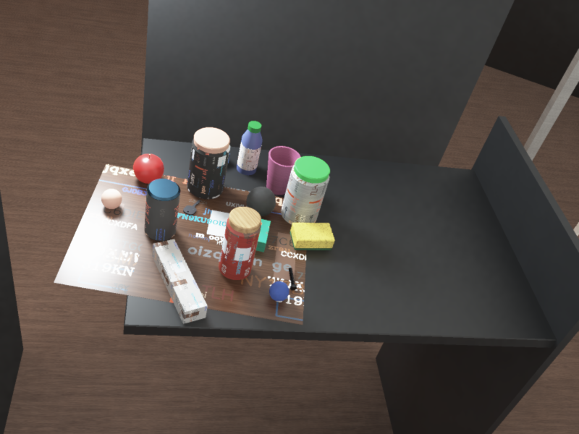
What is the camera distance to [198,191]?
1.415 metres

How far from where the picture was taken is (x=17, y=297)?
2251 mm

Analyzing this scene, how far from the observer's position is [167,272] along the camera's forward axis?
1.211 m

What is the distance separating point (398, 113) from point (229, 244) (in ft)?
2.783

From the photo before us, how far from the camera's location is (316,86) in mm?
1756

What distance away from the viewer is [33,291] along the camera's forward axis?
2.285m

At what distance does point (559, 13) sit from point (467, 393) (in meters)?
3.176

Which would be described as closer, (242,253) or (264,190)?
(242,253)

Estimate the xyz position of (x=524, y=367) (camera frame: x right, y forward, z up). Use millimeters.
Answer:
(537, 1444, -343)

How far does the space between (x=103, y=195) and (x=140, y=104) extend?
6.612 ft

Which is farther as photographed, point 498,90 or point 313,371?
point 498,90

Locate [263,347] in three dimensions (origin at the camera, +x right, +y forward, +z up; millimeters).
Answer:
(-96, 2305, -477)

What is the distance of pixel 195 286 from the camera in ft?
3.939

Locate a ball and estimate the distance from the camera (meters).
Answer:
[279,291], 1.236 meters

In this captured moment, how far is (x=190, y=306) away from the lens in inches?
45.82

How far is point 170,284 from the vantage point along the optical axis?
1.202m

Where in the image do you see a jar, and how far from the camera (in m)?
[239,243], 1.201 m

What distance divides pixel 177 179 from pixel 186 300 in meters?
0.390

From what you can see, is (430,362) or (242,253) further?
(430,362)
